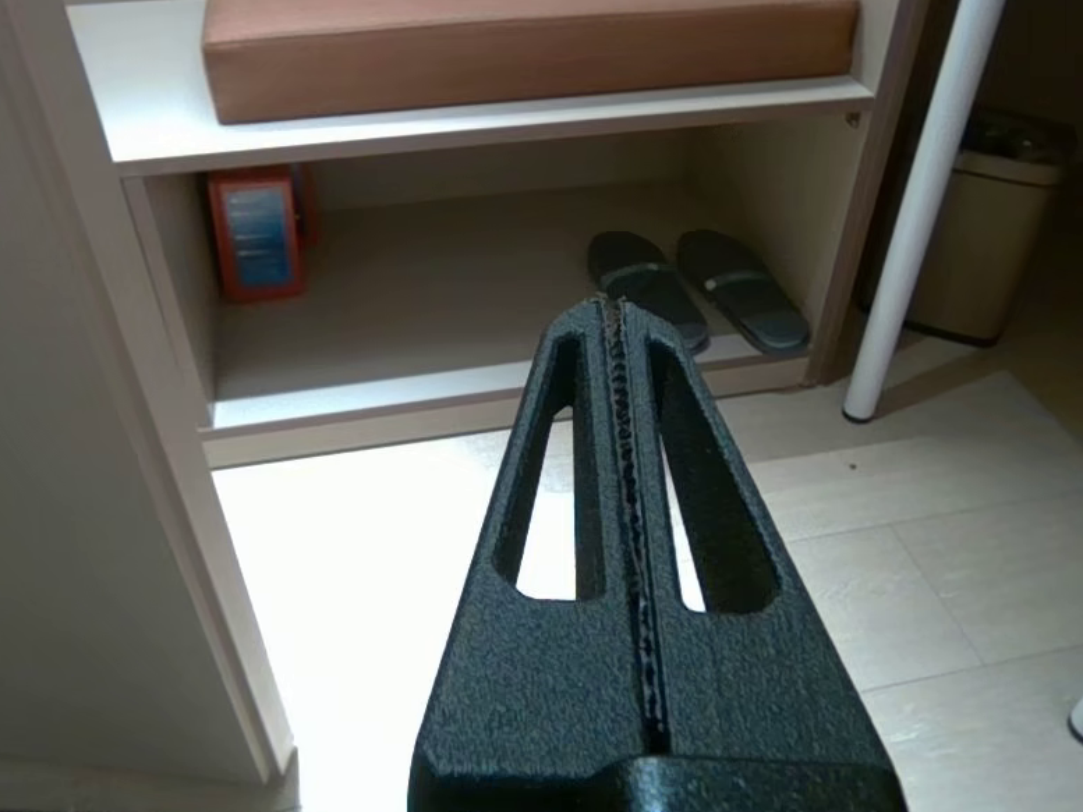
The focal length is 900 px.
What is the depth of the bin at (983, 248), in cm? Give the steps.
Physical size ≈ 33.0 cm
Edges: (953, 339), (1027, 117)
Size in the image = √((1027 − 953)² + (339 − 117)²) = 234 px
Distance = focal length × physical size ÷ size in the image = 900 × 33.0 ÷ 234 = 126.9 cm
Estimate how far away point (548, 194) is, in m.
1.538
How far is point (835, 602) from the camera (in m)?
0.999
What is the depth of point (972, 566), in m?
1.036
